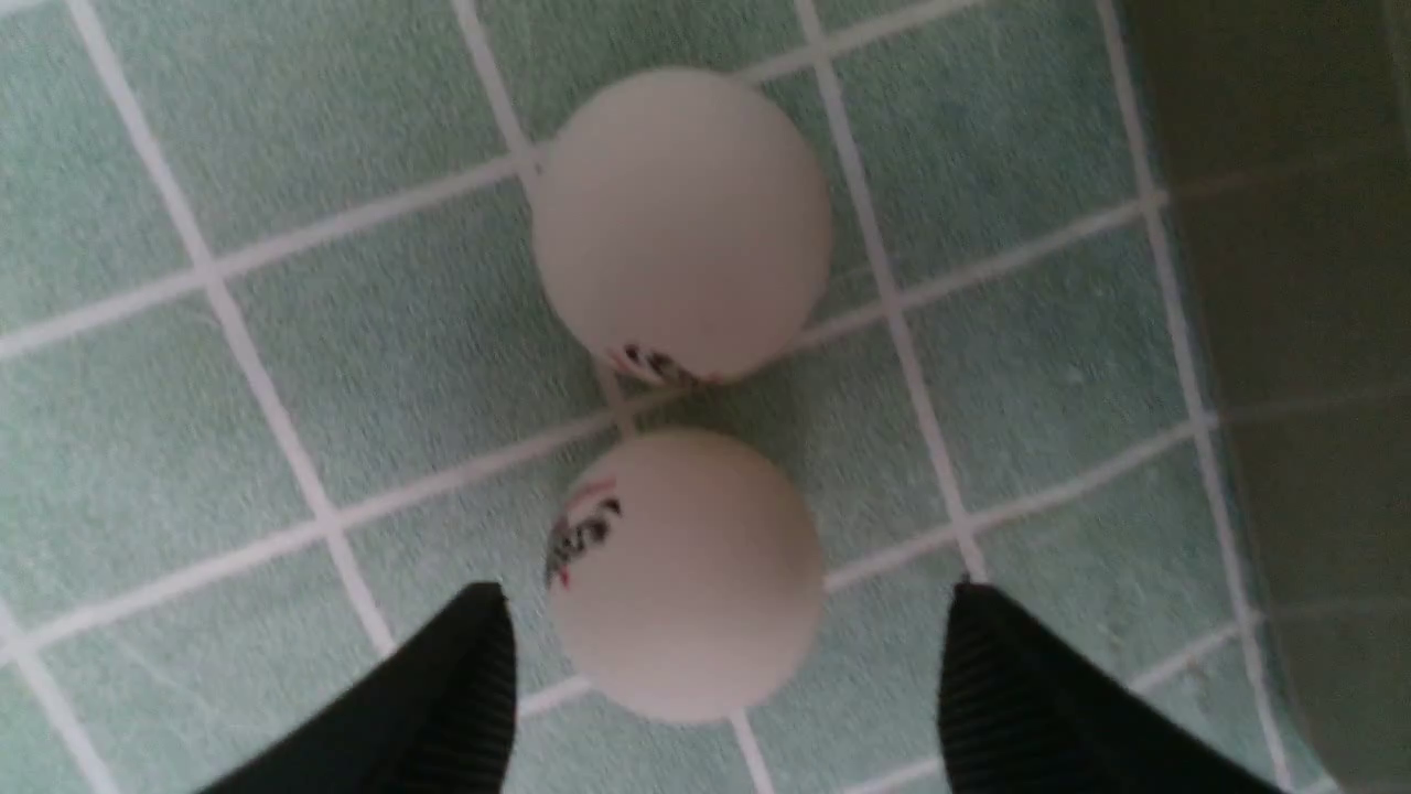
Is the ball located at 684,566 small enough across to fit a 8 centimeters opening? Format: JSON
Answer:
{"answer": true}
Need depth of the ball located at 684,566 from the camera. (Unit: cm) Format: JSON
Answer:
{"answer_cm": 12}
